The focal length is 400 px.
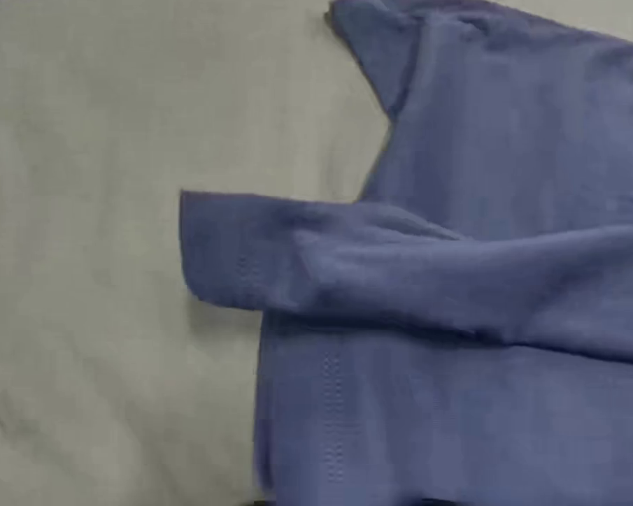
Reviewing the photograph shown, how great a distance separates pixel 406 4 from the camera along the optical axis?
221 millimetres

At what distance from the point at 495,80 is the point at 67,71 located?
0.892 ft

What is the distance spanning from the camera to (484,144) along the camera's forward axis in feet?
0.593

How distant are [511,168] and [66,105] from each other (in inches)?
9.83

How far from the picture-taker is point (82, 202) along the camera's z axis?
0.521ft

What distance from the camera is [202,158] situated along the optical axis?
164mm

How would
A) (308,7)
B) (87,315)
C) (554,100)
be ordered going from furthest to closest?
(308,7) → (554,100) → (87,315)

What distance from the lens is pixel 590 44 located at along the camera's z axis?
0.203 metres

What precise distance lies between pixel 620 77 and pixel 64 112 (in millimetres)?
337

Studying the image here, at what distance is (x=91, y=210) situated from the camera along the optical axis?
0.156m

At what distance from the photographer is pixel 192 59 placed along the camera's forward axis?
0.700ft

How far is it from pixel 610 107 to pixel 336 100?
15.6 cm

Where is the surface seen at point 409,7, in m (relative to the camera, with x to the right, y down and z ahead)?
(0.054, -0.158, 0.220)

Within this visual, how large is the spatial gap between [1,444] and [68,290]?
6.7cm

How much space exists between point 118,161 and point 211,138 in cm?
4.5

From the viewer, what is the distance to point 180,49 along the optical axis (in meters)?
0.223

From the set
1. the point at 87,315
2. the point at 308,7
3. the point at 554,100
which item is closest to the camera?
the point at 87,315

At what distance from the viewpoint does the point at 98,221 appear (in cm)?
15.2

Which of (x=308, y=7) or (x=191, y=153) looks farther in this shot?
(x=308, y=7)

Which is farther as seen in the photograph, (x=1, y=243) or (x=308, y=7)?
(x=308, y=7)

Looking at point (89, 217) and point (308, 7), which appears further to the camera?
point (308, 7)

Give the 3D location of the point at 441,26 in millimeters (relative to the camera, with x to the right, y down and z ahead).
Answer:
(69, -136, 206)

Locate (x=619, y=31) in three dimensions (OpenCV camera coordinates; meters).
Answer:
(0.244, -0.204, 0.242)
